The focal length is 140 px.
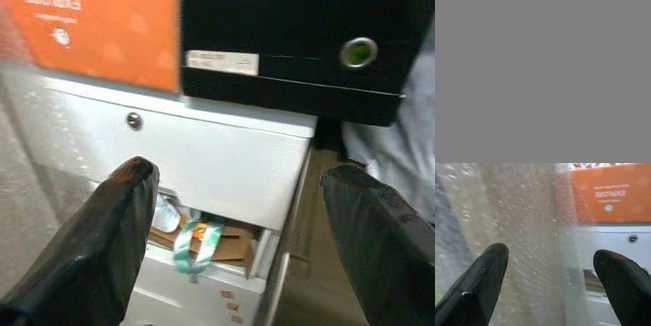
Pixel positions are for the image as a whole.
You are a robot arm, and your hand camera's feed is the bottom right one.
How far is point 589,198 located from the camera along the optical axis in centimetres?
33.7

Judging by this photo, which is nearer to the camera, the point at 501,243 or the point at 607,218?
the point at 501,243

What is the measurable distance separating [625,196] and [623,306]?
331 mm

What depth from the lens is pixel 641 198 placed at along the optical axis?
1.049 feet

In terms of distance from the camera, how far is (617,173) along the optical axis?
30.4 cm

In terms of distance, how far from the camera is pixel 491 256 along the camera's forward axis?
0.244 ft

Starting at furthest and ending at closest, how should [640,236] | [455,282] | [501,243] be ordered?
[640,236]
[501,243]
[455,282]

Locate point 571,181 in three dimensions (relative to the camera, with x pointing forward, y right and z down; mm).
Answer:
(320, 65, -145)

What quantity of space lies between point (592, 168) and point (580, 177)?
0.103 ft

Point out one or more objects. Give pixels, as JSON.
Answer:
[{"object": "bubble-wrap sheet", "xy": [530, 231]}]

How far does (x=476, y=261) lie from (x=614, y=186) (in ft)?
1.138

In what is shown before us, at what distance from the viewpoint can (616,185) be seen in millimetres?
316

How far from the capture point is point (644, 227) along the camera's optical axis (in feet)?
1.174

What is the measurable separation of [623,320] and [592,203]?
31.8 centimetres

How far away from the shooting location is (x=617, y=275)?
0.241ft

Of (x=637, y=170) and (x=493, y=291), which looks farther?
(x=637, y=170)

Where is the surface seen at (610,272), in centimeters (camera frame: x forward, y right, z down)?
(8.1, 3.9, 1.6)

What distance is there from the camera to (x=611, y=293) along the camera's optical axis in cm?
8.0
